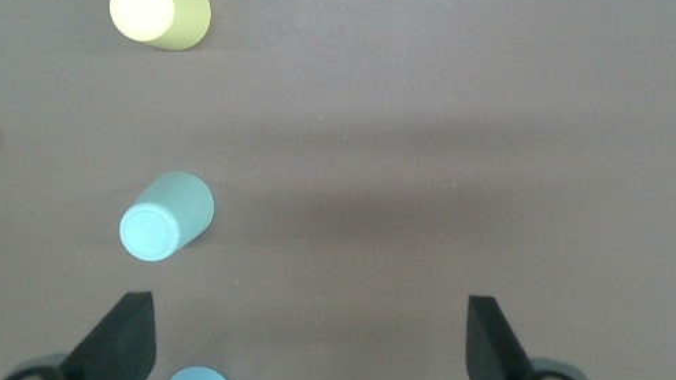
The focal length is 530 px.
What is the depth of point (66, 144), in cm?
55.9
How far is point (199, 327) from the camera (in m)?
0.58
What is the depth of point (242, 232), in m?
0.57
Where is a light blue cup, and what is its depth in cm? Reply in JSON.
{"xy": [173, 211], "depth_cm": 48.5}
